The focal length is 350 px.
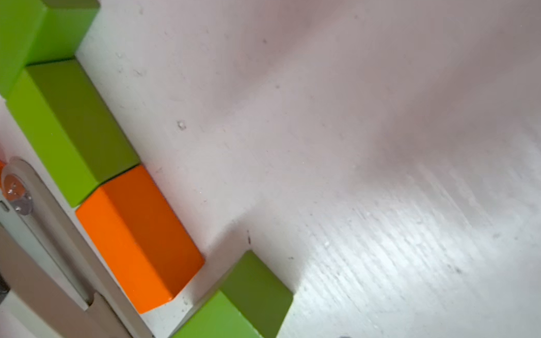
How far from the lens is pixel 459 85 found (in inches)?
4.52

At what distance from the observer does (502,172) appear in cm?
11.9

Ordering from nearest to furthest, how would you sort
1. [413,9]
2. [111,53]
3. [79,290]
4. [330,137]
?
[413,9] < [330,137] < [111,53] < [79,290]

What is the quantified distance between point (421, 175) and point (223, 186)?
82mm

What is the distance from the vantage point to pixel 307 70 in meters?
0.130

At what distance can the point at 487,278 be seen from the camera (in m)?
0.132

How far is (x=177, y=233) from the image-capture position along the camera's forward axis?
0.174m

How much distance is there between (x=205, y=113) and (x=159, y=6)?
0.047 m

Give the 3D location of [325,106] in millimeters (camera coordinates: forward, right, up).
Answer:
(132, 20, 22)

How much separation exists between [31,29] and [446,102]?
16.3 cm

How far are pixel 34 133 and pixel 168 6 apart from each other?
0.087m

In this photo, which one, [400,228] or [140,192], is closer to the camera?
[400,228]

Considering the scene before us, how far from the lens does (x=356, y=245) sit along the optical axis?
0.147 meters

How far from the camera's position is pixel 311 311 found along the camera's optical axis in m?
0.168

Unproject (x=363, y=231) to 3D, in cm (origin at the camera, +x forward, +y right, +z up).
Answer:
(14.4, 3.6, -2.3)

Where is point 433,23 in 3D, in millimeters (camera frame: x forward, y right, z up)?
(112, 49, 42)

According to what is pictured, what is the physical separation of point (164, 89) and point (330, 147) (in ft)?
0.259

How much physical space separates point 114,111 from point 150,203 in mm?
48

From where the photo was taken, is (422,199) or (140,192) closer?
(422,199)

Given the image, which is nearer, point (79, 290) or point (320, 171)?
point (320, 171)

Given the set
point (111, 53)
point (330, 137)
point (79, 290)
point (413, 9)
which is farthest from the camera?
point (79, 290)

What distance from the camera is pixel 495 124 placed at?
4.53 inches

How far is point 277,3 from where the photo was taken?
12.6cm
